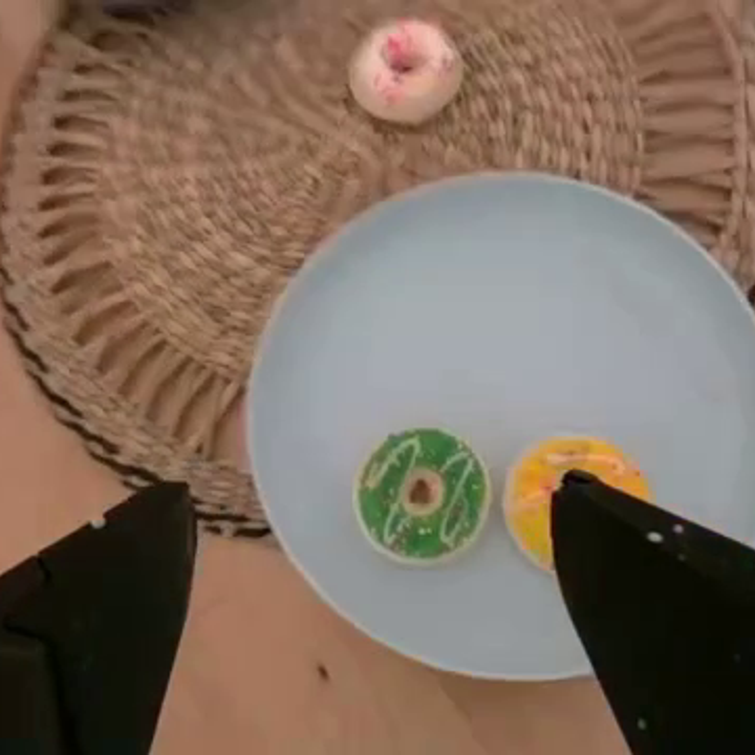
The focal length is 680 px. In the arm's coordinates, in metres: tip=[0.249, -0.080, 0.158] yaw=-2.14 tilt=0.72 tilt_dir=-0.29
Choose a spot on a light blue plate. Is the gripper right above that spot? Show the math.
Light blue plate: at (514, 294)
Spot straight below the gripper: (431, 557)
Offset right in the picture ≈ 0.037 m
Offset up in the picture ≈ 0.101 m
Picture right, in the arm's axes = (cos(yaw), sin(yaw)) = (cos(-2.14), sin(-2.14)) = (-0.539, -0.842)
Picture up, in the arm's axes = (-sin(yaw), cos(yaw)) = (0.842, -0.539)
Move = offset right * picture right + offset up * picture up = 0.037 * (-0.539, -0.842) + 0.101 * (0.842, -0.539) = (0.065, -0.086) m
Goal = tip + move = (0.249, -0.080) + (0.065, -0.086) = (0.314, -0.166) m
Length of the move = sqrt(0.065^2 + (-0.086)^2) = 0.108 m
Lined up (within 0.02 m)? 0.108 >= 0.02, so no
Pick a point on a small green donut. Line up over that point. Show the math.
Small green donut: at (420, 498)
Spot straight below the gripper: (431, 557)
Offset right in the picture ≈ -0.003 m
Offset up in the picture ≈ 0.021 m
Picture right, in the arm's axes = (cos(yaw), sin(yaw)) = (cos(-2.14), sin(-2.14)) = (-0.539, -0.842)
Picture up, in the arm's axes = (-sin(yaw), cos(yaw)) = (0.842, -0.539)
Move = offset right * picture right + offset up * picture up = -0.003 * (-0.539, -0.842) + 0.021 * (0.842, -0.539) = (0.019, -0.009) m
Goal = tip + move = (0.249, -0.080) + (0.019, -0.009) = (0.268, -0.089) m
Length of the move = sqrt(0.019^2 + (-0.009)^2) = 0.021 m
Lined up already (within 0.02 m)? 0.021 >= 0.02, so no
